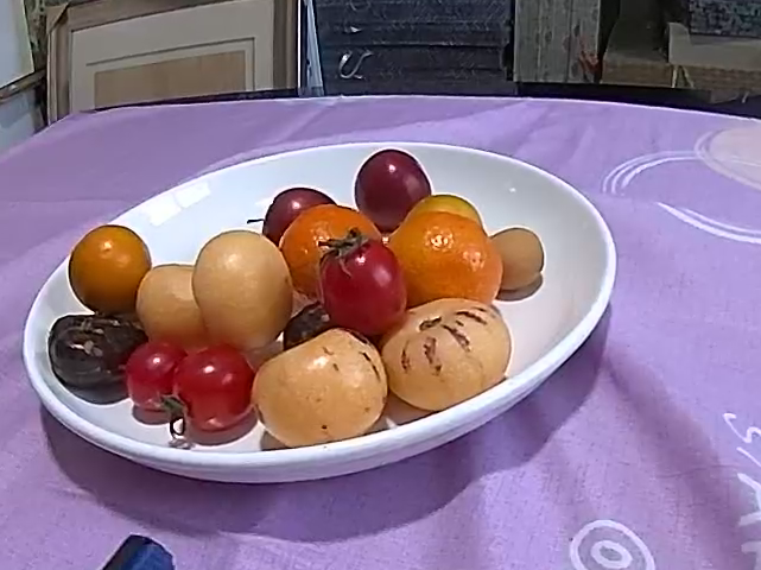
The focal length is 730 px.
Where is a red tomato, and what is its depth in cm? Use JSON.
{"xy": [362, 284], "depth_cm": 23.9}
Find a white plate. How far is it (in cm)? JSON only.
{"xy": [574, 230], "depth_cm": 32.7}
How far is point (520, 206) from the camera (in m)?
0.359
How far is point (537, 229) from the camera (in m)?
0.346
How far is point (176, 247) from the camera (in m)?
0.364
